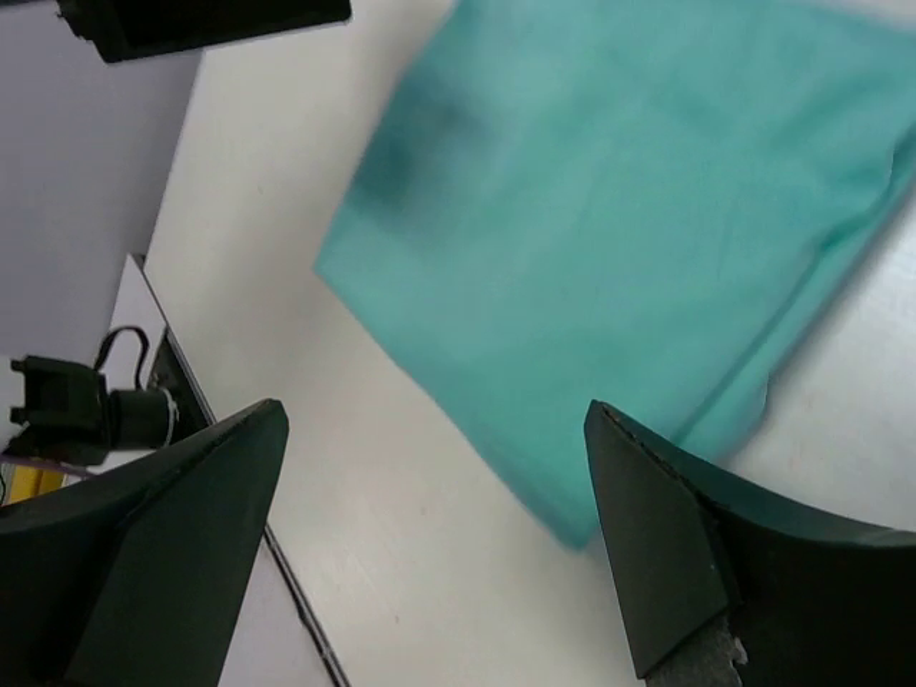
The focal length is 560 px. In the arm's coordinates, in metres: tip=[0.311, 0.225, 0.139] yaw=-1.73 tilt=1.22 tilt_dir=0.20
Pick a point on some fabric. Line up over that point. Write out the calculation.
Fabric: pixel (611, 201)
Going straight down, the gripper lands at: (637, 432)
Gap right in the image: about -0.002 m
Gap up in the image: about 0.100 m
Image right, in the arm's axes = (cos(yaw), sin(yaw)) = (cos(-1.73), sin(-1.73)) = (-0.159, -0.987)
Image up, in the arm's axes = (-sin(yaw), cos(yaw)) = (0.987, -0.159)
Move = gap right * image right + gap up * image up = -0.002 * (-0.159, -0.987) + 0.100 * (0.987, -0.159) = (0.099, -0.014) m
New position = tip + move = (0.311, 0.225) + (0.099, -0.014) = (0.410, 0.211) m
Length of the move = sqrt(0.099^2 + (-0.014)^2) = 0.100 m
Already lined up (within 0.02 m)? 0.100 >= 0.02, so no
